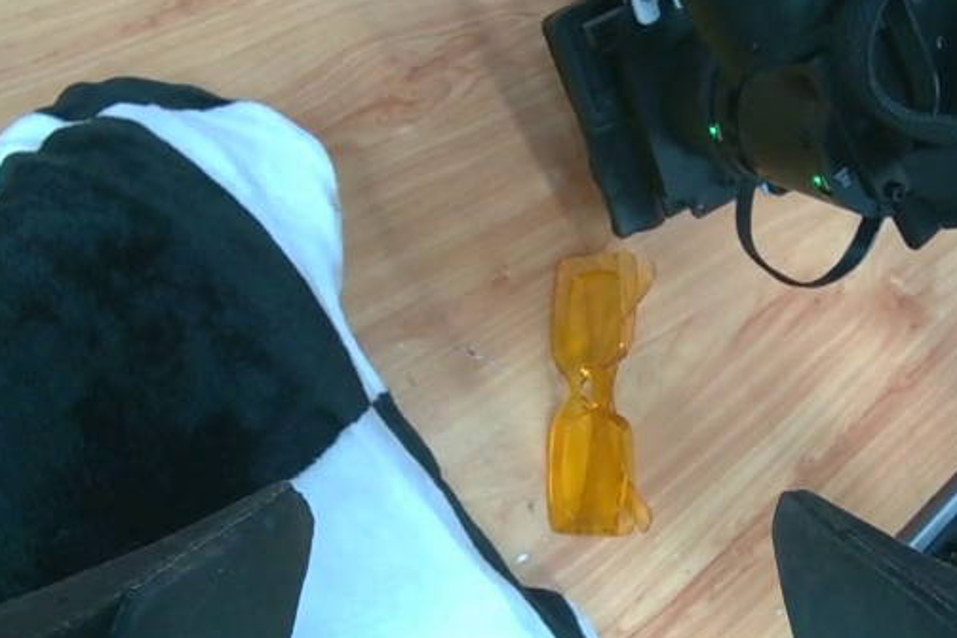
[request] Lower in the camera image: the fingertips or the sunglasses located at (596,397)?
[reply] the fingertips
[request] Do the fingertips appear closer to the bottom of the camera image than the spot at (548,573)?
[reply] no
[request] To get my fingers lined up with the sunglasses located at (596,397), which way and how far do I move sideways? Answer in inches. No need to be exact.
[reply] right: 1 inch
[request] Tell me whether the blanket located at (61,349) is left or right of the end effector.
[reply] left
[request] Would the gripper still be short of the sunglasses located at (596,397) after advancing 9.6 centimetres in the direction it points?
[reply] yes
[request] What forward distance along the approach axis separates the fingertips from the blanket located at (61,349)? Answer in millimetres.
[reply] ~50 millimetres
